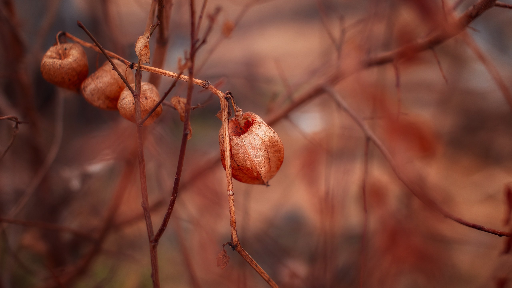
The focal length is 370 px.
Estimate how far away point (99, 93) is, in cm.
16.0
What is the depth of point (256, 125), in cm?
15.6
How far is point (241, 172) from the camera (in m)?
0.158
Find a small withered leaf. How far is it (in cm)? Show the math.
Location: (181, 110)
Opposite edges: (175, 96), (191, 137)
Apparent size = sqrt((191 - 175)**2 + (137 - 96)**2) = 44 px
Physical size ~ 1.9 cm
Distance = focal length * physical size / apparent size = 370 * 1.9 / 44 = 16.0 cm
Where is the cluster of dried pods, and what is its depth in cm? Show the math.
Location: (116, 96)
Opposite edges: (43, 57), (280, 162)
Apparent size = sqrt((280 - 43)**2 + (162 - 57)**2) = 259 px
Physical size ~ 11.3 cm
Distance = focal length * physical size / apparent size = 370 * 11.3 / 259 = 16.1 cm
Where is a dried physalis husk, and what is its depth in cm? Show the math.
Location: (253, 149)
Opposite edges: (242, 115), (264, 184)
Apparent size = sqrt((264 - 242)**2 + (184 - 115)**2) = 72 px
Physical size ~ 3.1 cm
Distance = focal length * physical size / apparent size = 370 * 3.1 / 72 = 15.9 cm
